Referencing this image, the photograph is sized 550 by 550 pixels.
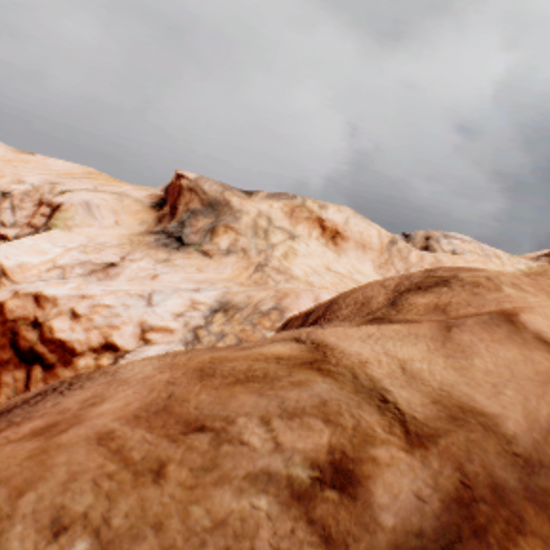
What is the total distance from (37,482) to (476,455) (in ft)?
7.62

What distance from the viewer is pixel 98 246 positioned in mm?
35757

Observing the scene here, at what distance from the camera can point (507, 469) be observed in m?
3.53

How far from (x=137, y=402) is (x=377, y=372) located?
1651mm

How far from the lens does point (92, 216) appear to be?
37.8 metres

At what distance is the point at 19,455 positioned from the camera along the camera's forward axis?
3574 millimetres

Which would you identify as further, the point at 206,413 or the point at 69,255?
the point at 69,255

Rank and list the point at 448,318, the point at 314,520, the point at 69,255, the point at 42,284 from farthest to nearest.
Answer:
1. the point at 69,255
2. the point at 42,284
3. the point at 448,318
4. the point at 314,520

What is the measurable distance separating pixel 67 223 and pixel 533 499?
36.1 metres

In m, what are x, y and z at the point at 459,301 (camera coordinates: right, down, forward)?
(2.01, 0.26, 6.57)

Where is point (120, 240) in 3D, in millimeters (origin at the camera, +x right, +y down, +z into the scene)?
(-9076, -2214, 36874)

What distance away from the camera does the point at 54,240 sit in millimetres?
34772

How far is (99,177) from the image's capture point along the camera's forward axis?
43.6 metres

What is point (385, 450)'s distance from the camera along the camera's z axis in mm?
3418

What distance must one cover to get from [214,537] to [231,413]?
0.87 meters

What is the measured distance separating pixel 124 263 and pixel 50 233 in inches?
202

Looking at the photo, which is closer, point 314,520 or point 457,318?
point 314,520

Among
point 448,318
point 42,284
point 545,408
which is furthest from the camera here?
point 42,284

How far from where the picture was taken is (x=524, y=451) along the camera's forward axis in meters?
3.68

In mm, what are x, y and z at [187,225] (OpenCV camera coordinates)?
(-5271, -3182, 37552)

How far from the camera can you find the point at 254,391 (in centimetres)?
418

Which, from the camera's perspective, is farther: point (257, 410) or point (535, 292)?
point (535, 292)

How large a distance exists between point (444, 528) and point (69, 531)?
1.76 m
